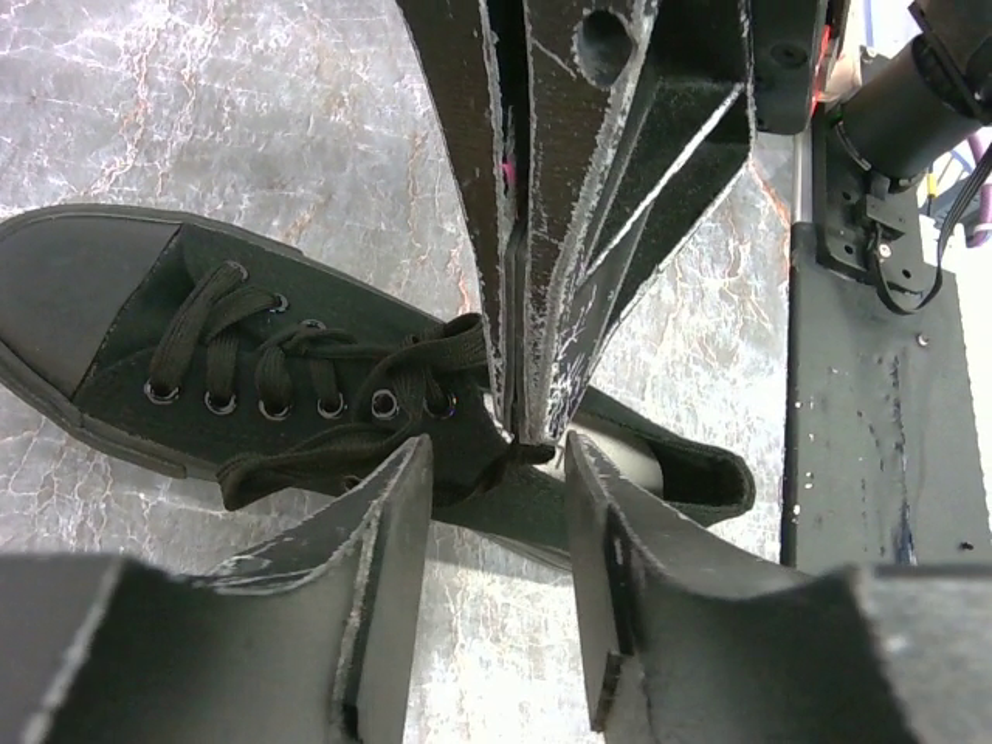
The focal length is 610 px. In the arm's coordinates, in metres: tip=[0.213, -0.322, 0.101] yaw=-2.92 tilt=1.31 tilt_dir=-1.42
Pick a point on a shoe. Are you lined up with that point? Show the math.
Shoe: at (183, 341)
Spot straight below the gripper: (497, 449)
Offset right in the picture: about -0.086 m
Offset up in the picture: about 0.037 m
Picture right, in the arm's axes = (cos(yaw), sin(yaw)) = (cos(-2.92), sin(-2.92)) = (-0.976, -0.220)
Picture up, in the arm's axes = (-sin(yaw), cos(yaw)) = (0.220, -0.976)
Move = offset right * picture right + offset up * picture up = -0.086 * (-0.976, -0.220) + 0.037 * (0.220, -0.976) = (0.092, -0.017) m
Target = tip + move = (0.213, -0.322) + (0.092, -0.017) = (0.305, -0.339) m
Length of the move = sqrt(0.092^2 + (-0.017)^2) = 0.094 m
Lined up (within 0.02 m)? 0.094 >= 0.02, so no
